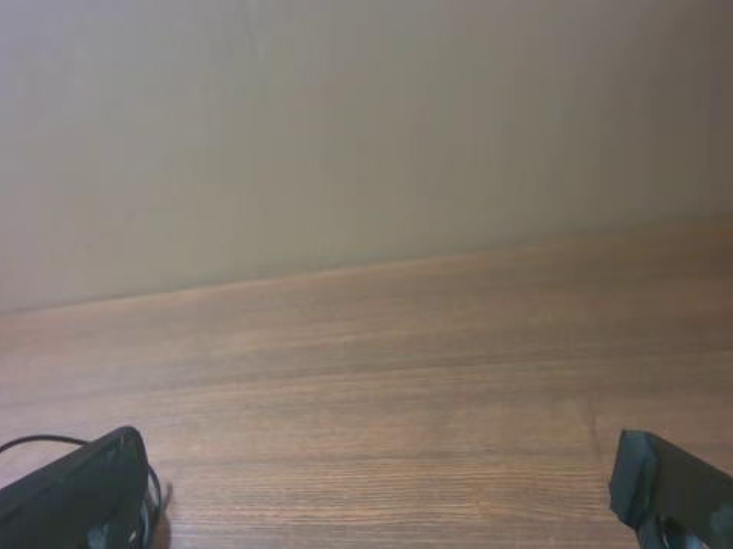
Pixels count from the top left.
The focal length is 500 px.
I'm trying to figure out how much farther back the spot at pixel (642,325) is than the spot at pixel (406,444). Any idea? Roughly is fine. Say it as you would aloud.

Six centimetres

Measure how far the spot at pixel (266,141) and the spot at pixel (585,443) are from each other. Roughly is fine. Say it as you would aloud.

Forty-eight centimetres

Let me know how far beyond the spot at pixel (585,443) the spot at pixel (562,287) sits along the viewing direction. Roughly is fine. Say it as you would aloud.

Eighteen centimetres

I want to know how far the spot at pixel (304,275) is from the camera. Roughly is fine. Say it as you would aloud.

Sixty-six centimetres

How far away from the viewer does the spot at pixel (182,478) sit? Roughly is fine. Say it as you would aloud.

Thirty-seven centimetres

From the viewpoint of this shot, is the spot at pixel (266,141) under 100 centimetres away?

Yes

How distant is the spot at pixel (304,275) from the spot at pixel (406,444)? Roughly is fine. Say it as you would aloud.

Thirty-five centimetres

